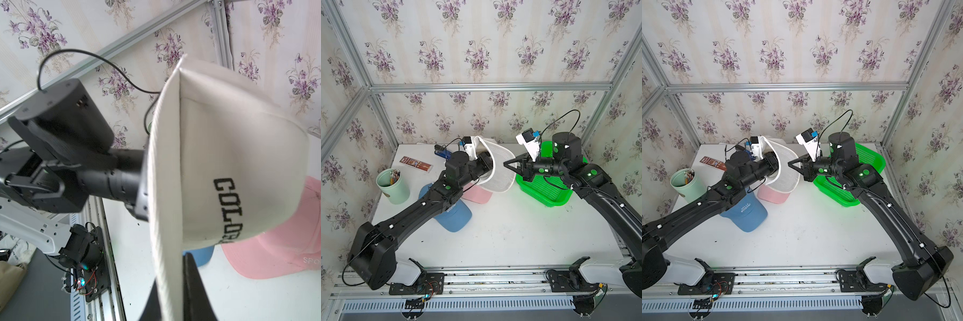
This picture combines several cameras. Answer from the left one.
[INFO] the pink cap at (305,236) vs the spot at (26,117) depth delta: 173 mm.
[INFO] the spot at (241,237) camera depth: 127 mm.
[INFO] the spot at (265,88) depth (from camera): 657 mm.
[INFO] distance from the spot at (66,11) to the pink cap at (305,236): 766 mm.
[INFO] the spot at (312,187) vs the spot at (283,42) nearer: The spot at (312,187).
